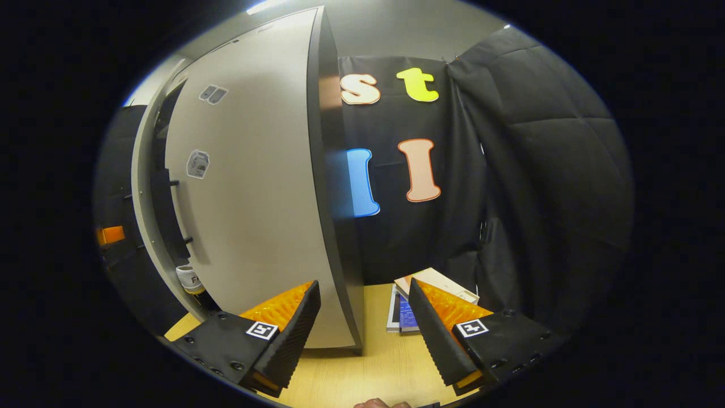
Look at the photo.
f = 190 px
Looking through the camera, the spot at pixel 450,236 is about 801 mm away.
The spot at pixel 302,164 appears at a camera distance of 202 mm.
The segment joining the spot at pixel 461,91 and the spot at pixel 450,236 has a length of 914 mm.
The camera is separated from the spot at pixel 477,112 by 634 mm.
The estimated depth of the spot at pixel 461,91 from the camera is 698 mm.
